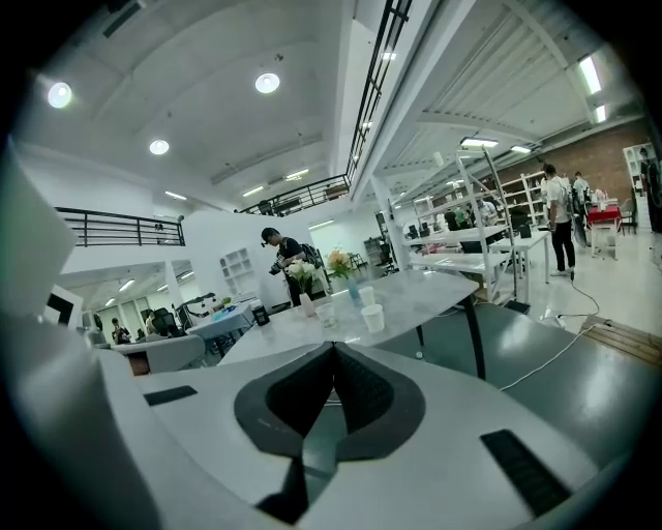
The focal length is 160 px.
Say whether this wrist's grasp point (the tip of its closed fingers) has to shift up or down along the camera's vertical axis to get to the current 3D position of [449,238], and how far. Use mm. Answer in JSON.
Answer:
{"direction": "up", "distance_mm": 453}

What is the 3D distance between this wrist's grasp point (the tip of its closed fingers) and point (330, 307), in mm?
509

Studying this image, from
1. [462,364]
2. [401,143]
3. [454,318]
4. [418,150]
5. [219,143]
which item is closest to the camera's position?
[462,364]

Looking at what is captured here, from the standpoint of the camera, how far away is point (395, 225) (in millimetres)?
3125

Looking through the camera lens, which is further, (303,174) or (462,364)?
(303,174)

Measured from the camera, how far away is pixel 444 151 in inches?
112.80

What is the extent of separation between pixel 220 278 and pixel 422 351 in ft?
15.442

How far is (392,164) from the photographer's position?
10.706 ft

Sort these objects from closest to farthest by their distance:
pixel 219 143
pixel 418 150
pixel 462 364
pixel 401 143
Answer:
1. pixel 462 364
2. pixel 401 143
3. pixel 418 150
4. pixel 219 143

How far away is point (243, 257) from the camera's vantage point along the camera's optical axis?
3816 mm

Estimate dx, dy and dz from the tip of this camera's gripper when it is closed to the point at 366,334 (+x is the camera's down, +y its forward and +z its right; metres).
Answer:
(0.171, 0.383, 0.113)

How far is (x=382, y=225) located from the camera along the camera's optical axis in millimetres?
5666

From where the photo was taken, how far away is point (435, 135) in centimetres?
211.2

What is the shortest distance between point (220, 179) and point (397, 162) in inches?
258.82

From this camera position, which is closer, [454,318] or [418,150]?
[454,318]

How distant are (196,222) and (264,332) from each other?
16.220 feet

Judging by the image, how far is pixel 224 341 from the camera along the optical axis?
2484mm

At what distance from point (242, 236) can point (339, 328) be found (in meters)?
4.232

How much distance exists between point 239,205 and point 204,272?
10.980 ft

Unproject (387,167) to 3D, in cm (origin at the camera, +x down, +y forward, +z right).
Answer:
(-246.9, 336.6, 129.9)

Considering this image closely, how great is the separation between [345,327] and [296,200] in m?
5.655

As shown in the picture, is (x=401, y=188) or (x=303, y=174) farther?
(x=303, y=174)

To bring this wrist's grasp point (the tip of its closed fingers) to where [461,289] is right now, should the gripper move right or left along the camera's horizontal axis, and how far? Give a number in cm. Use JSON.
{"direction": "right", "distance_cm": 51.2}

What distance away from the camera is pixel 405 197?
2546mm

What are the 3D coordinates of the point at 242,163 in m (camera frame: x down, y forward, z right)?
(-4.164, 5.031, -3.677)

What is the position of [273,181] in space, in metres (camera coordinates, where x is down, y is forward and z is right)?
(-3.441, 5.593, -2.453)

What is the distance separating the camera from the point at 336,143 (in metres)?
4.457
